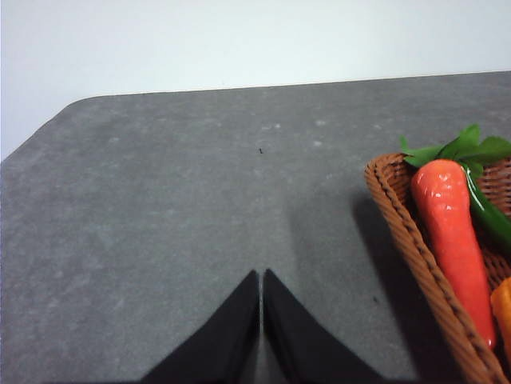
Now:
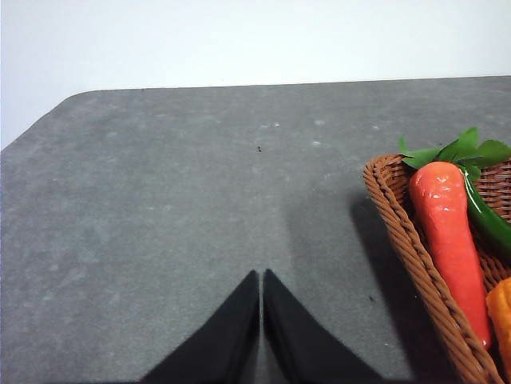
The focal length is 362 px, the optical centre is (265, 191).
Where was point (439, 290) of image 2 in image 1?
[443, 290]
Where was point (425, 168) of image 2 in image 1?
[426, 166]
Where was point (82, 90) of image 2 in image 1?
[83, 96]
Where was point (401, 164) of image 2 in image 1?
[402, 163]
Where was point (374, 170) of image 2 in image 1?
[375, 170]
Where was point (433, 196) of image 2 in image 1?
[435, 194]
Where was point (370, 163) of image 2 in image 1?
[372, 163]
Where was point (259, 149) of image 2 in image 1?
[260, 151]
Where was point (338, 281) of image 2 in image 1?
[341, 282]
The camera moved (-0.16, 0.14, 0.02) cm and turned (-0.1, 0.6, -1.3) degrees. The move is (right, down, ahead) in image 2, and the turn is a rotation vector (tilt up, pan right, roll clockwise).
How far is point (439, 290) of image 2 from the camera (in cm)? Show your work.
In image 1: (443, 290)
Lens distortion: small
Corrected for the turn = (443, 290) rotated by (0.1, -0.6, 1.3) degrees = (436, 293)
Disparity in x = 436 - 439 = -3 px, too small to triangulate
Estimated depth ≈ 19.2 cm
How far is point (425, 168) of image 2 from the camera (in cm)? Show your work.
In image 1: (426, 166)
Lens distortion: small
Corrected for the turn = (426, 166) rotated by (0.1, -0.6, 1.3) degrees = (422, 169)
Disparity in x = 422 - 425 = -3 px, too small to triangulate
Estimated depth ≈ 28.7 cm
